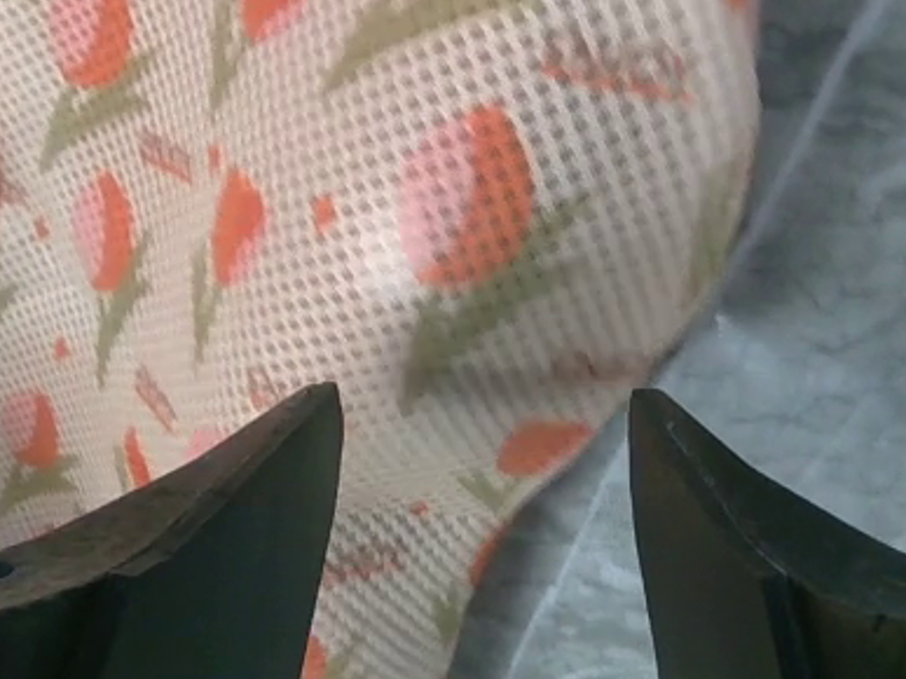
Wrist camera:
Q1. What forward distance along the gripper's pointing direction separates the fingertips from the bag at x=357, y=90?
Options: 3.8 centimetres | 1.7 centimetres
A1. 3.8 centimetres

Q2. I need to center on the bag. Shift left or right?
Options: right | left
A2. left

